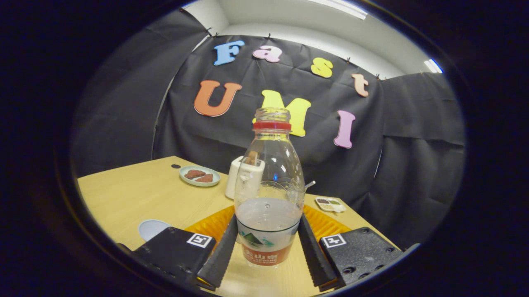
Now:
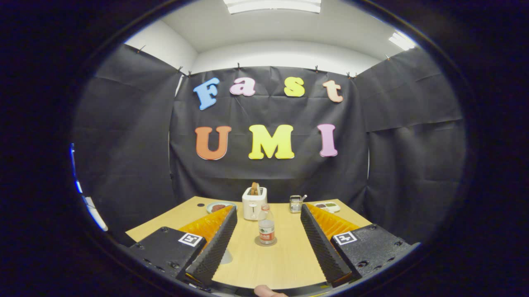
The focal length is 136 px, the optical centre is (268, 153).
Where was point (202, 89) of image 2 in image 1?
[224, 48]
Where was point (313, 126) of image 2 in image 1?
[332, 110]
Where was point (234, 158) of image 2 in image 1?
[234, 120]
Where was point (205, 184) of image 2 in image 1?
[191, 143]
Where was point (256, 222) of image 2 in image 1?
[241, 203]
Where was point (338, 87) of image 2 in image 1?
[366, 83]
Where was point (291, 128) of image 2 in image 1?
[308, 104]
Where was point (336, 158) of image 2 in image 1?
[347, 153]
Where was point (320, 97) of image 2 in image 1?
[346, 86]
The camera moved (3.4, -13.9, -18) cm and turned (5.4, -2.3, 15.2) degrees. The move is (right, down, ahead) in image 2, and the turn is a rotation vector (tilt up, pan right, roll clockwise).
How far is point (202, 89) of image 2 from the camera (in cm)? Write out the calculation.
Same point in image 1: (224, 48)
Lens distortion: too large to triangulate
Estimated depth ≈ 107.8 cm
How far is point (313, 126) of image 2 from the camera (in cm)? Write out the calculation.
Same point in image 1: (332, 110)
Lens distortion: too large to triangulate
Estimated depth ≈ 104.5 cm
